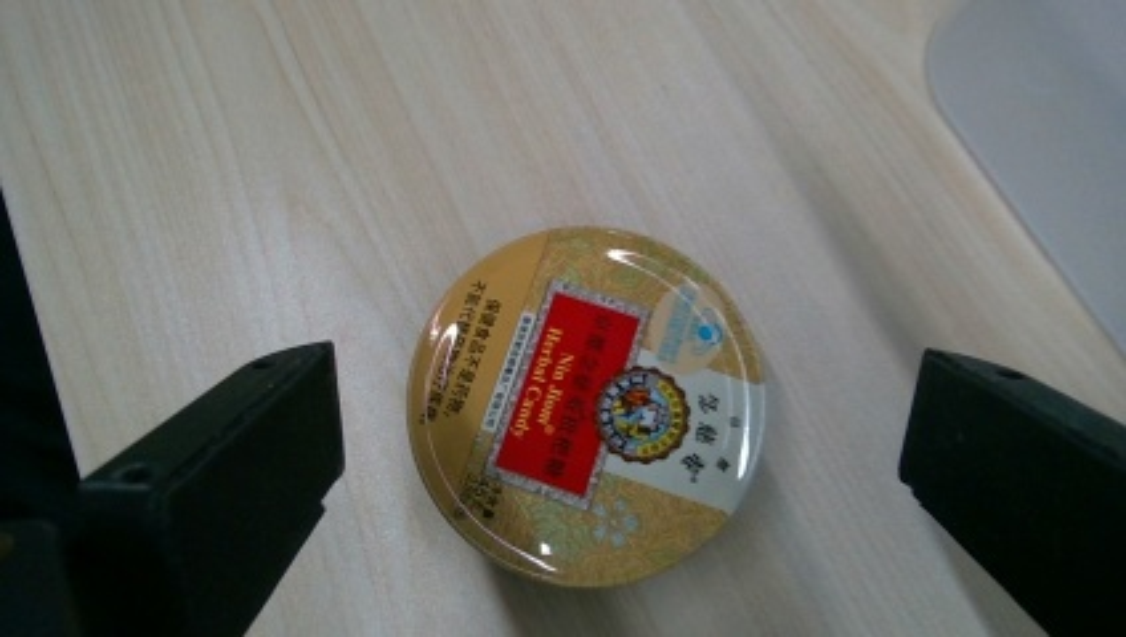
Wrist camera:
What would you say the width of the round herbal candy tin is, in inches? Tell me briefly.
=> Approximately 2.7 inches.
